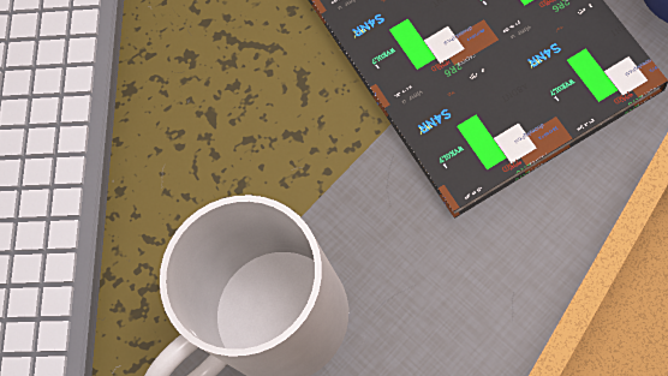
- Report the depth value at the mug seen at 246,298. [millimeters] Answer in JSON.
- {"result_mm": 512}
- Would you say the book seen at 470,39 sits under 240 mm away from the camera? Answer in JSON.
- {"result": false}
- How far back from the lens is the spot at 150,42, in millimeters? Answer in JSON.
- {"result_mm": 579}
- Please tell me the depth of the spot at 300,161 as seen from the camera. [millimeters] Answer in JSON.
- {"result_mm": 539}
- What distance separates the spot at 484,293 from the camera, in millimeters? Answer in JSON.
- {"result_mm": 497}
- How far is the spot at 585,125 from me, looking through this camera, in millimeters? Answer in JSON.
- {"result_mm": 506}
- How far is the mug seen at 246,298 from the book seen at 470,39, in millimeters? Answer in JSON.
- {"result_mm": 193}
